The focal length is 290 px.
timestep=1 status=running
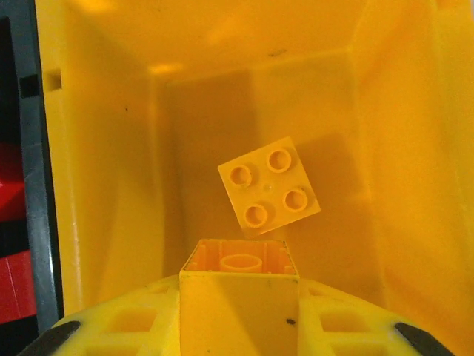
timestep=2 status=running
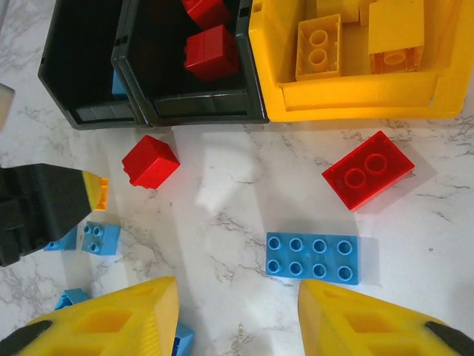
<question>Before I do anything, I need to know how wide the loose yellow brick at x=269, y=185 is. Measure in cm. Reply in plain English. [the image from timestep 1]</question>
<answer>Measured across, the loose yellow brick at x=269, y=185 comes to 3.1 centimetres.</answer>
